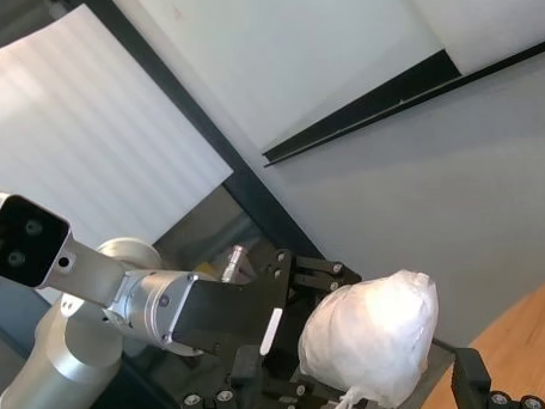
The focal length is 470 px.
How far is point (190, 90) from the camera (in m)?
2.086
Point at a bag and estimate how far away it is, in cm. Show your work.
Position in the image: (373, 331)
Edges: (354, 285), (394, 407)
Apparent size = sqrt((394 - 354)^2 + (407 - 285)^2) = 128 px
True size: about 4.7 cm
Distance from the camera = focal length * true size / apparent size = 470 * 4.7 / 128 = 17.3 cm
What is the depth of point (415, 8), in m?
0.680
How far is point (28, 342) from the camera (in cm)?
203.7
